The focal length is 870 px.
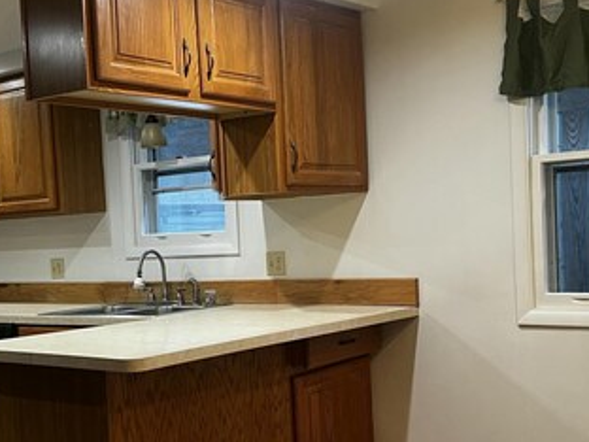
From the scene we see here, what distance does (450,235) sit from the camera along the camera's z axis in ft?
11.6

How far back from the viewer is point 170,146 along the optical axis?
14.6 feet

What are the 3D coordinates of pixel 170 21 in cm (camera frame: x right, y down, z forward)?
(-41, -65, 290)

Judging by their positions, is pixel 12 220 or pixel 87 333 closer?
pixel 87 333

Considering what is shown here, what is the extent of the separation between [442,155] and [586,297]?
31.2 inches

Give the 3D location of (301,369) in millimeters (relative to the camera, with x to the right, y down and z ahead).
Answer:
(25, 560, 3273)

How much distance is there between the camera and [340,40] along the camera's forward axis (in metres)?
3.66

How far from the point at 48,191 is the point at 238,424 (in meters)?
2.08

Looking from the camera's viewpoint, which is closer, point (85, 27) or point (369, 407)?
point (85, 27)

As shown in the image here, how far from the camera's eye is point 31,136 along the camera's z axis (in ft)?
15.1

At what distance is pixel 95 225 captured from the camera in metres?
4.75

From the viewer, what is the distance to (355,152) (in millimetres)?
3705

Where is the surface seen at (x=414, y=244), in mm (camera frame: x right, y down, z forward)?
(499, 100, 3641)

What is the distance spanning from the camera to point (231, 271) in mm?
4122

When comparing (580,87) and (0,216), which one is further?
(0,216)

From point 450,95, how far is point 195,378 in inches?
62.2

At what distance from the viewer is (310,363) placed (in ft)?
10.9

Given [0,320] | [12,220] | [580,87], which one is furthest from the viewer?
[12,220]

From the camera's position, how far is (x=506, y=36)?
3.37m

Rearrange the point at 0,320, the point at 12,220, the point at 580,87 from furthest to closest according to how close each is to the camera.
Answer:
the point at 12,220 > the point at 0,320 > the point at 580,87

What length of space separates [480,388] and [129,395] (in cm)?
154

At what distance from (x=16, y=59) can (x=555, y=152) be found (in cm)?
283

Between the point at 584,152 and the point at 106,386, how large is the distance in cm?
194
